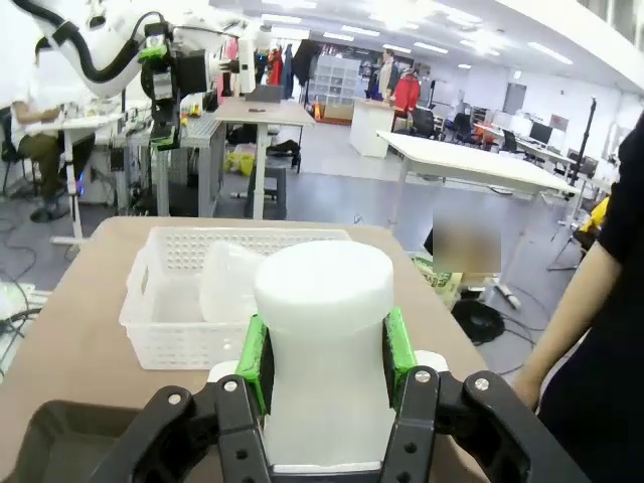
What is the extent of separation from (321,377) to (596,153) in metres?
7.256

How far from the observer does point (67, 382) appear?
0.304 meters

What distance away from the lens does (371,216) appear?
3.155m

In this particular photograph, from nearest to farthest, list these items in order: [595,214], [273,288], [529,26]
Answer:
[273,288]
[595,214]
[529,26]

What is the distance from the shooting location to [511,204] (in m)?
4.243

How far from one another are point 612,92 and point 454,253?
19.418 ft

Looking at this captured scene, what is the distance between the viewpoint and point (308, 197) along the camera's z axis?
10.891ft

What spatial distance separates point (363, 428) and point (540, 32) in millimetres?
5597

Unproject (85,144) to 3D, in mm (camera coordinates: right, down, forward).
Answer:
(-1683, -744, 2119)

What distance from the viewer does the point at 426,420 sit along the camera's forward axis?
82 millimetres

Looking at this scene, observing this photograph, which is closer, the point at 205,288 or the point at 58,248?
the point at 205,288

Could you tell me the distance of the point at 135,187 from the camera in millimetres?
2205

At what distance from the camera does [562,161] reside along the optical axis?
473.4cm

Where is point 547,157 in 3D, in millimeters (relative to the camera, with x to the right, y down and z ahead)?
(3485, -1429, 4786)

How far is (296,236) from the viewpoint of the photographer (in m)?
0.530

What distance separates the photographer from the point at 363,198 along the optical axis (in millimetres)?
3539

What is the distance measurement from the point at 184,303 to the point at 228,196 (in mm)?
2819

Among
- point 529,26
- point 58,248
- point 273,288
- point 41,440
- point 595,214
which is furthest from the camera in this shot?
point 529,26

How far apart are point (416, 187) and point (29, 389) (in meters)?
4.243

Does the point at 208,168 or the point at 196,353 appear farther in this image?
the point at 208,168

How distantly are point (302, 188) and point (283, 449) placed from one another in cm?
345.1

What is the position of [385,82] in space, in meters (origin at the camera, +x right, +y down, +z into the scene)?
(1.004, -2.681, 5.361)

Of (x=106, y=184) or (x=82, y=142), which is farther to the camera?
(x=106, y=184)
